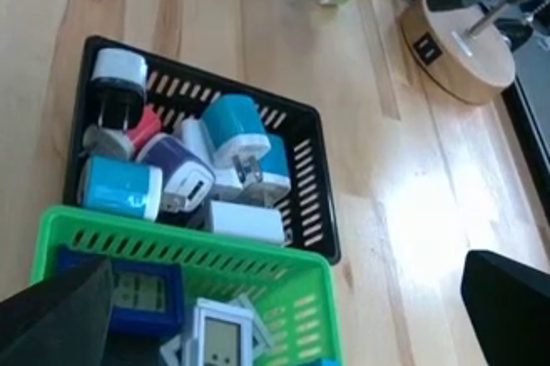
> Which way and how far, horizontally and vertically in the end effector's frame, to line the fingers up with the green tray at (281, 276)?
6 mm right, then 95 mm down
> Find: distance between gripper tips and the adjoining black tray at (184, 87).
244 mm
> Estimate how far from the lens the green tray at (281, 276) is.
303 mm
